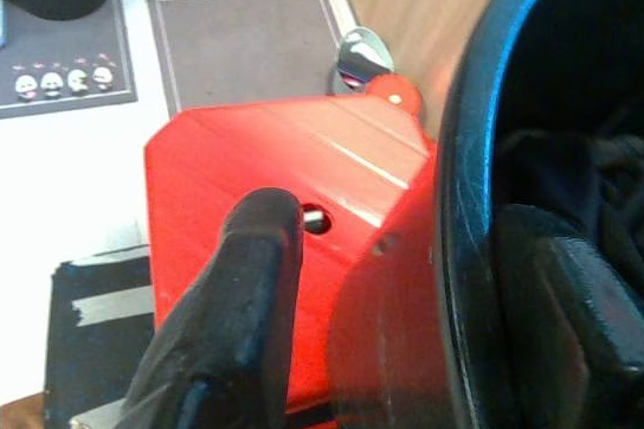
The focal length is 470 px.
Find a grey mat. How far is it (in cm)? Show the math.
Pixel: (246, 43)
Endpoints: (158, 54), (337, 29)
Apparent size = sqrt((337 - 158)^2 + (54 - 29)^2) = 181 px
Physical size ≈ 41.7 cm
Distance from the camera = focal length * physical size / apparent size = 470 * 41.7 / 181 = 108.3 cm
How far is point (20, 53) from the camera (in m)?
0.97
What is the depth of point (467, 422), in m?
0.07
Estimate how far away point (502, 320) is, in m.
0.08
